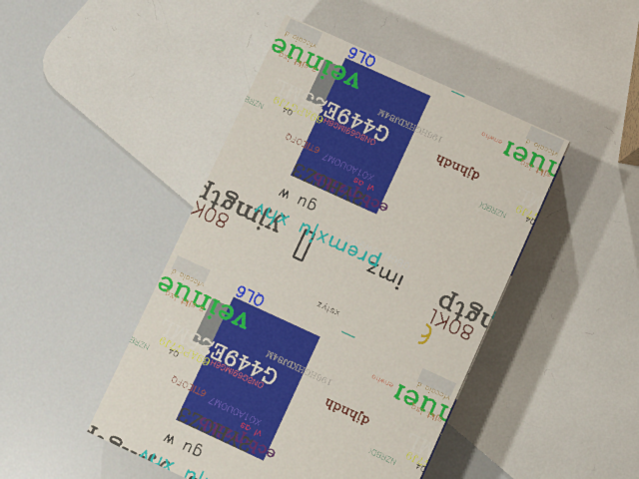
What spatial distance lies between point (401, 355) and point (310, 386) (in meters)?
0.041

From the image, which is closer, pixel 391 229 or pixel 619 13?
pixel 391 229

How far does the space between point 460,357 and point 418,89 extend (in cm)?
11.8

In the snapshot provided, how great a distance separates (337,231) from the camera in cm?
51.5

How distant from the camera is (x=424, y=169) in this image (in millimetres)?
518

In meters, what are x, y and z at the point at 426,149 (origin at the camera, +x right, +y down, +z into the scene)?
(0.047, -0.039, 0.519)

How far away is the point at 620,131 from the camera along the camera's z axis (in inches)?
21.59

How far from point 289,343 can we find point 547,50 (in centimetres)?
18.3

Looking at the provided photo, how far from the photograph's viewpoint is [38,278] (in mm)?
543

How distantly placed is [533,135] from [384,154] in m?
0.065

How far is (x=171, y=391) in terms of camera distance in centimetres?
50.8

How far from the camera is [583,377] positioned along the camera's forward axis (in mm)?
536

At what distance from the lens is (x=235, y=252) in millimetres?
514

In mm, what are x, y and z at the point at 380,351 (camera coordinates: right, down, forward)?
(26, 48, 509)

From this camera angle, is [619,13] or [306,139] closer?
[306,139]

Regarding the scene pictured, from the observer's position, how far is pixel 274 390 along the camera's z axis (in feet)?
1.665

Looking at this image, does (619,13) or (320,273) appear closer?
(320,273)

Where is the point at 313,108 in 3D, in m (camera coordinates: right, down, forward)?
(-0.003, -0.057, 0.521)

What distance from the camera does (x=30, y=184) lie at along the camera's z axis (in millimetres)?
548

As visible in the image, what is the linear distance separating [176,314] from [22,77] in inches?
5.46

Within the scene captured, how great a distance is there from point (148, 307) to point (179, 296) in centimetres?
1.4
